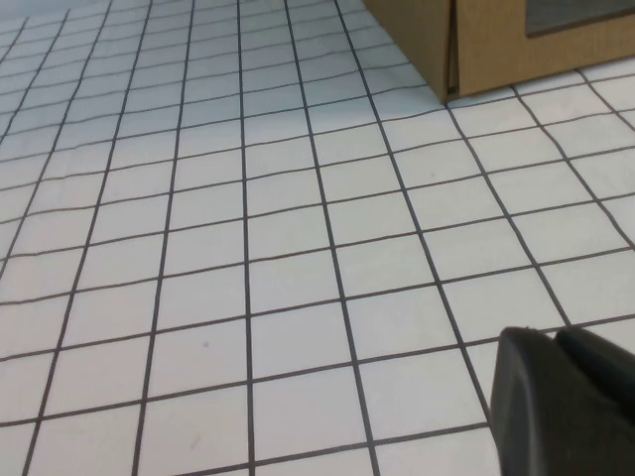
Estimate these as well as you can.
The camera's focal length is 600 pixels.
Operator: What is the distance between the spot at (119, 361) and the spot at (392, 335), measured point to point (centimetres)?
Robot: 12.7 centimetres
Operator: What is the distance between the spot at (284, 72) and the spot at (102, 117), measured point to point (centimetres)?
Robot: 14.4 centimetres
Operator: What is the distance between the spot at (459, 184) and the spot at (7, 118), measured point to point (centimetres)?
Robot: 37.2 centimetres
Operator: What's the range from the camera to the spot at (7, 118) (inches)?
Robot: 19.4 inches
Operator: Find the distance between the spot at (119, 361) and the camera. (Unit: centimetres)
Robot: 28.2 centimetres
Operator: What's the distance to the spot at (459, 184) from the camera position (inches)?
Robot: 13.2 inches
